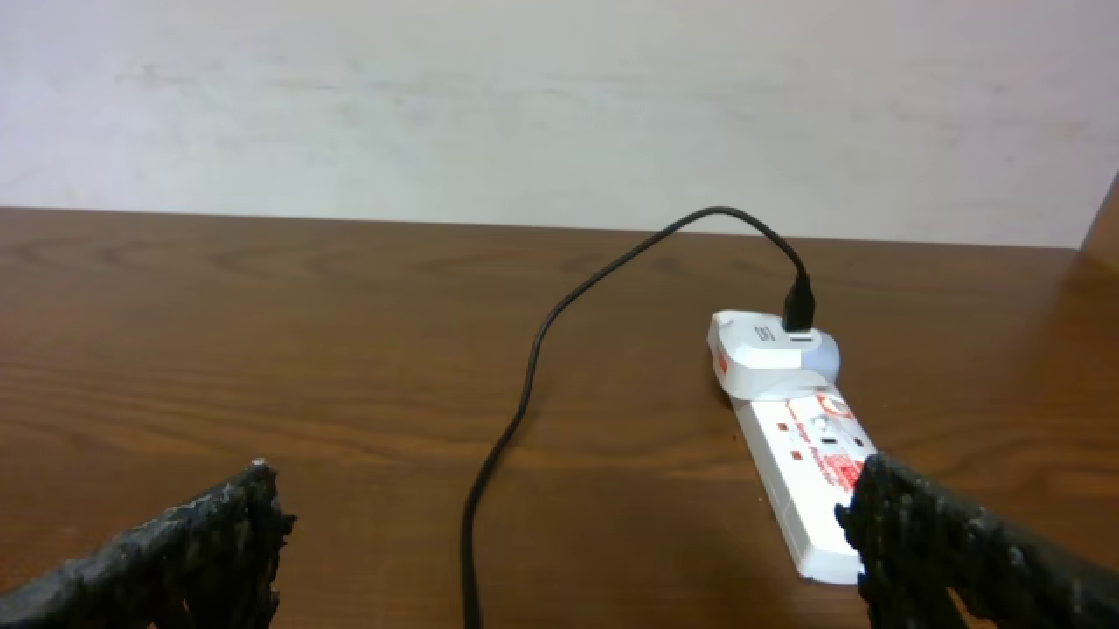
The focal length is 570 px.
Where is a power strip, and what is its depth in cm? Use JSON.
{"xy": [810, 444], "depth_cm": 30.2}
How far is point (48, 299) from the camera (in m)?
0.466
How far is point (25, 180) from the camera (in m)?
0.593
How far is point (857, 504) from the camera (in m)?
0.088
